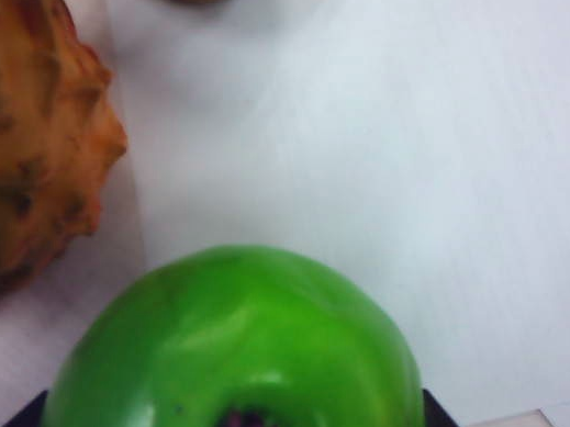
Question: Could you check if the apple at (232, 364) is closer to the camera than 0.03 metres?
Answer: no

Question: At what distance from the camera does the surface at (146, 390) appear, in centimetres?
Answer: about 8 centimetres

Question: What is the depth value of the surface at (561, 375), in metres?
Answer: about 0.16 metres

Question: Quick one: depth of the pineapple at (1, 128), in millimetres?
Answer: about 82 millimetres

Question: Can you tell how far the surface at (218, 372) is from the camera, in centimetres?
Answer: about 8 centimetres

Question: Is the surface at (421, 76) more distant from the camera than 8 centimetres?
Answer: yes

